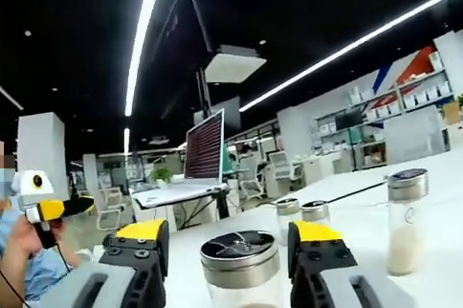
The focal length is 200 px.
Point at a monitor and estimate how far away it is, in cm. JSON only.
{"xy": [205, 139], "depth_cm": 75.2}
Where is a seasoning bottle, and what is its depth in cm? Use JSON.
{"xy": [241, 261], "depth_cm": 10.1}
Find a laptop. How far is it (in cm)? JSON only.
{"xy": [203, 180], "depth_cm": 70.6}
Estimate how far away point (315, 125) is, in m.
5.301
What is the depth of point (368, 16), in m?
2.641
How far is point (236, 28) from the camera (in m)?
2.950
